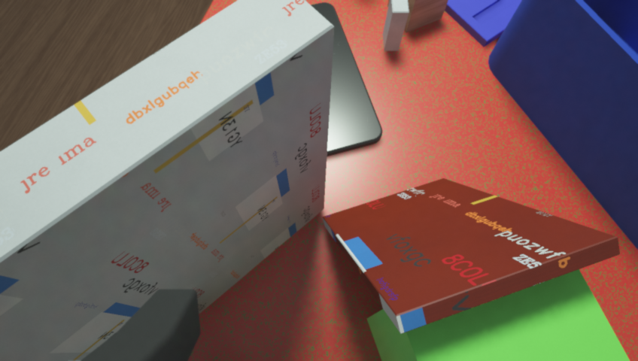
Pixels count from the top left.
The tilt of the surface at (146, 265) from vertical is 0 degrees.
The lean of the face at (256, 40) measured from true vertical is 90 degrees.
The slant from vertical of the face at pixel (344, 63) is 90 degrees.
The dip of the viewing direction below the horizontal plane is 68 degrees.
